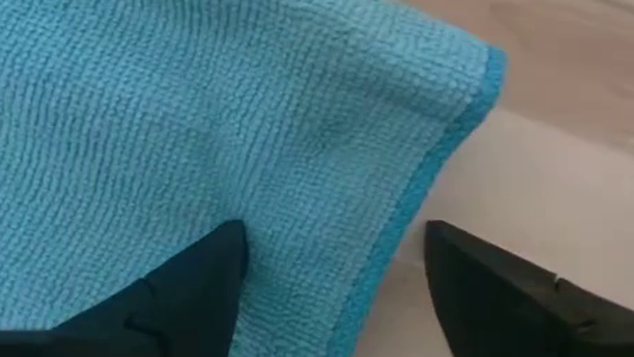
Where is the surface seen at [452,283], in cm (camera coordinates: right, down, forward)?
(2.7, 2.1, 9.3)

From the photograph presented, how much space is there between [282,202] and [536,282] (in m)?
0.052

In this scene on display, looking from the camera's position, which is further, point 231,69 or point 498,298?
point 231,69

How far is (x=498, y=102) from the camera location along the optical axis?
0.106 m

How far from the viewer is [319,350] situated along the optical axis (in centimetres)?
10.3

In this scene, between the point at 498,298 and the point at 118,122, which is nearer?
the point at 498,298

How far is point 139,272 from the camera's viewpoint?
10.7 centimetres

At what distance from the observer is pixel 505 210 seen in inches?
4.17

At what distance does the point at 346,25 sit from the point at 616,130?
67 mm

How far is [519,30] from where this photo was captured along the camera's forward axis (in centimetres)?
10.6

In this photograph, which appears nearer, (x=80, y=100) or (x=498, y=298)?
(x=498, y=298)

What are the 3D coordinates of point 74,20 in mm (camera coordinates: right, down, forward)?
(-56, -37, 101)

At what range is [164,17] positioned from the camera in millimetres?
99

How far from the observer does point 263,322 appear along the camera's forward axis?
4.13 inches

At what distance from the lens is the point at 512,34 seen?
0.347 ft

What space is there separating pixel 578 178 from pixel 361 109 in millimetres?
53

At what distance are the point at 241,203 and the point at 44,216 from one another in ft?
0.159

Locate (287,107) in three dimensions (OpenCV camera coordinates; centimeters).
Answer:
(-0.6, -1.5, 9.8)

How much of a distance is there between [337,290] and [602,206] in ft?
0.207

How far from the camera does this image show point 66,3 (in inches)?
3.97

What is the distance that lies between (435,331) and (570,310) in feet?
0.142
